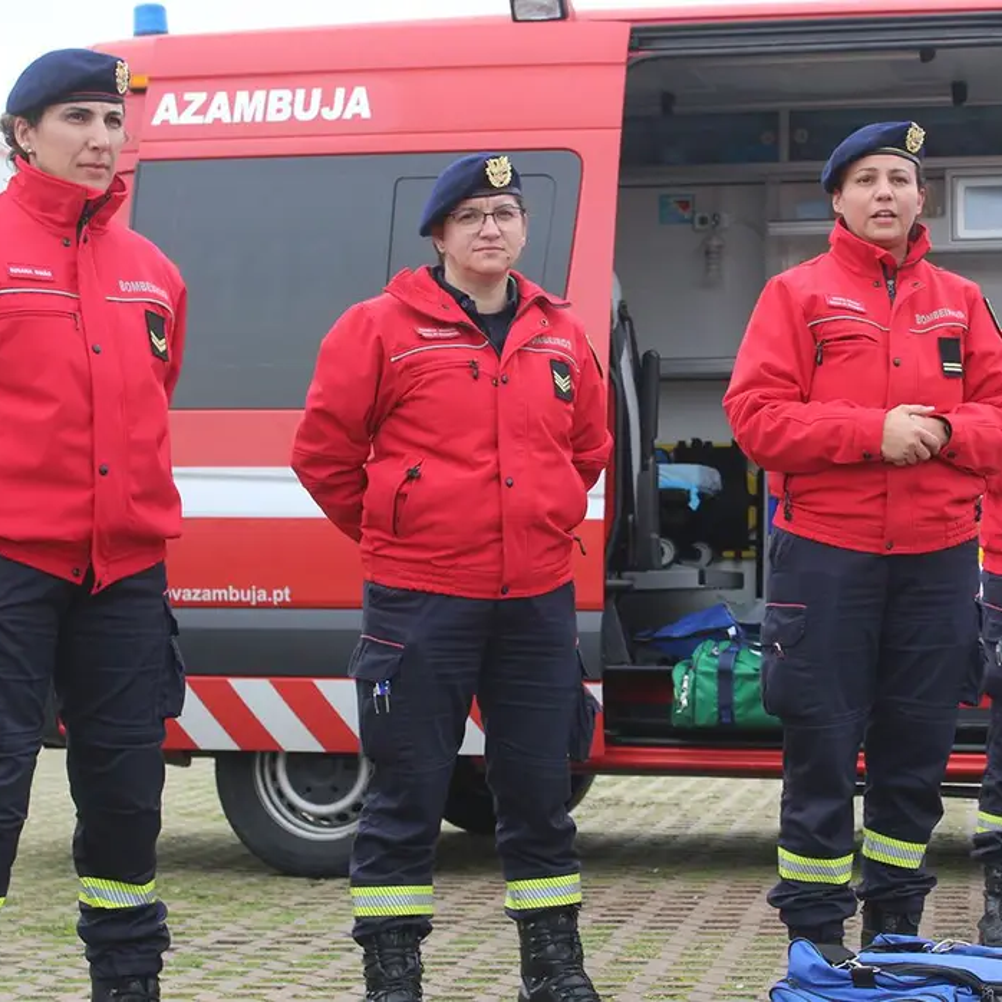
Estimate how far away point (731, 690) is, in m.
6.688
